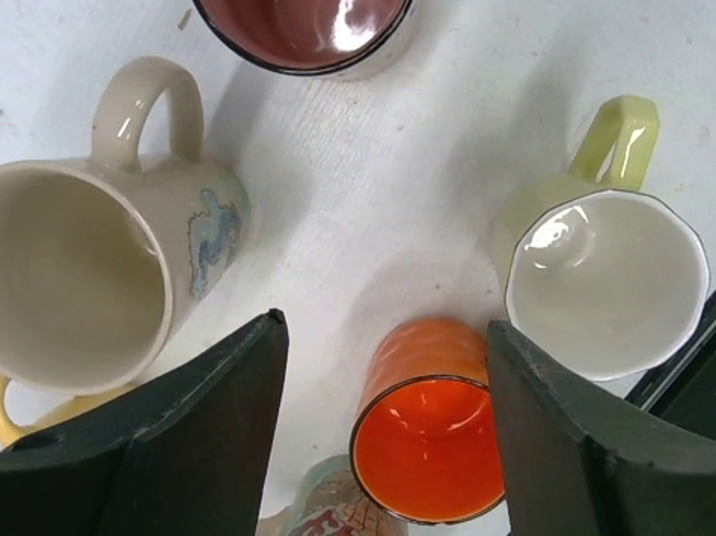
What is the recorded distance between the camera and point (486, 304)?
1.169 feet

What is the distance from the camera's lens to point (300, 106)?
0.334 metres

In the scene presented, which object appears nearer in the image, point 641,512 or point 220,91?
point 641,512

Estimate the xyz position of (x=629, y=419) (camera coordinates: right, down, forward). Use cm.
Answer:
(3.9, 2.2, 8.2)

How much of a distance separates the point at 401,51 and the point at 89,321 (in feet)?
0.675

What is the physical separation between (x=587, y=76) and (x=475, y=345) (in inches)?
6.33

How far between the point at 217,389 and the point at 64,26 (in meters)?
0.311

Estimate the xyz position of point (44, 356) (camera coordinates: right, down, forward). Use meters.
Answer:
(-0.128, 0.036, 0.251)

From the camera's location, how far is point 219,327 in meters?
0.378

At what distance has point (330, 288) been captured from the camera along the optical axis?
0.363 metres

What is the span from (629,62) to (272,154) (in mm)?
204

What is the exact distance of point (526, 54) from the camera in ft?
1.030

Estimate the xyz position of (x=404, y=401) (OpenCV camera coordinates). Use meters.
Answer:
(0.030, 0.084, 0.372)

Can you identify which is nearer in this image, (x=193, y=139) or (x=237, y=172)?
(x=193, y=139)

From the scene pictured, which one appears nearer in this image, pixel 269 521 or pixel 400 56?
pixel 400 56

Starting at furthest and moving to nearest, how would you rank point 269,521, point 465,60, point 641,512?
point 269,521, point 465,60, point 641,512

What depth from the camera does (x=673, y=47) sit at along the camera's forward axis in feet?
0.999

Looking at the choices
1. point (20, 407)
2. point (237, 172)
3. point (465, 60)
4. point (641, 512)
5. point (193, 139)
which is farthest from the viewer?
point (20, 407)

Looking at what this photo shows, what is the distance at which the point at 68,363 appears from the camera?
252mm

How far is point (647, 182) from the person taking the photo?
32.6cm

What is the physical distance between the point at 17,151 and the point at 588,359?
334 millimetres

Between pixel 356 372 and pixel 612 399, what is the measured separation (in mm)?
293

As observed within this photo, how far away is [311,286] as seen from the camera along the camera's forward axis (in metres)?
0.364
